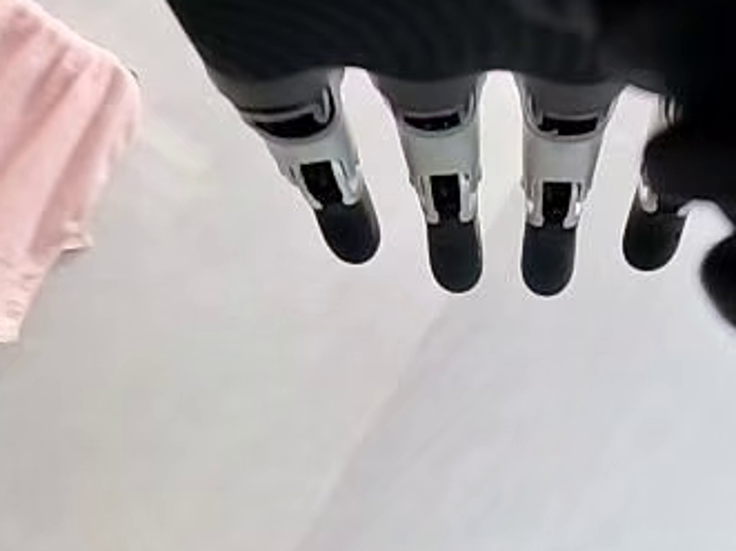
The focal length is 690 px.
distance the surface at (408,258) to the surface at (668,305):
0.388 meters
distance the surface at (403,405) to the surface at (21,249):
0.512 meters
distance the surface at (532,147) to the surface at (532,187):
0.013 meters
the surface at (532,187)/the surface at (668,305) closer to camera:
The surface at (532,187)
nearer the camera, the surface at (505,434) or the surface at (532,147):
The surface at (532,147)
